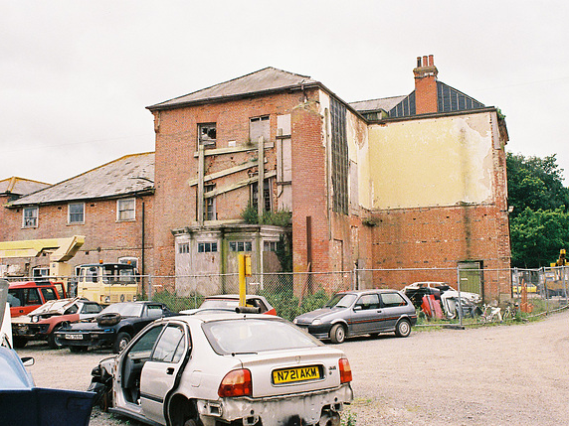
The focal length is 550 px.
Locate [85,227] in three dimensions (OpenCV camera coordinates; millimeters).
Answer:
(-11247, 840, 31437)

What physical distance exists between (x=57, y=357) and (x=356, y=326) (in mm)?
8248

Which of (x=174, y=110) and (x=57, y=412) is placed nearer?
(x=57, y=412)

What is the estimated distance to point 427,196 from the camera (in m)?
29.1

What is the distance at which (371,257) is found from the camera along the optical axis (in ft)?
98.0

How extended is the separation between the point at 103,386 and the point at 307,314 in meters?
10.1

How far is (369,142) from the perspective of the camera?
30.6 meters

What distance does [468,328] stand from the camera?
19118mm

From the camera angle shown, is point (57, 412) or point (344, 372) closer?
point (57, 412)

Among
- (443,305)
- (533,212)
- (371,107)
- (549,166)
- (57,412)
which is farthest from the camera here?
(549,166)

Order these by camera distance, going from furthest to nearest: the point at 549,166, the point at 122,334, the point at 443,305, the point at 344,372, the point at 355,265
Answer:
the point at 549,166
the point at 355,265
the point at 443,305
the point at 122,334
the point at 344,372

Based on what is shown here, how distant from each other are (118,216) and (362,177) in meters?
13.4

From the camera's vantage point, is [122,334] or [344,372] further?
[122,334]

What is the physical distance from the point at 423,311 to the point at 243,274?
11129 mm

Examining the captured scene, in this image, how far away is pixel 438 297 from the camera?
24517mm

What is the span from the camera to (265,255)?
2425 centimetres

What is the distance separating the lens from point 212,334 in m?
5.97

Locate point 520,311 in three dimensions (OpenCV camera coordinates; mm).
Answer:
(9370, 3905, 21819)

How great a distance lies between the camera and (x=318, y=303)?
21794 mm

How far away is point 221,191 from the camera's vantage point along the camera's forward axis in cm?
2698

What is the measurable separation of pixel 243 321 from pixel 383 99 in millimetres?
38627

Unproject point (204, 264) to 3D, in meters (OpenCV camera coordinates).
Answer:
(-3.54, 2.29, 24.58)

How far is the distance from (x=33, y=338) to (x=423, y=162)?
67.9 feet
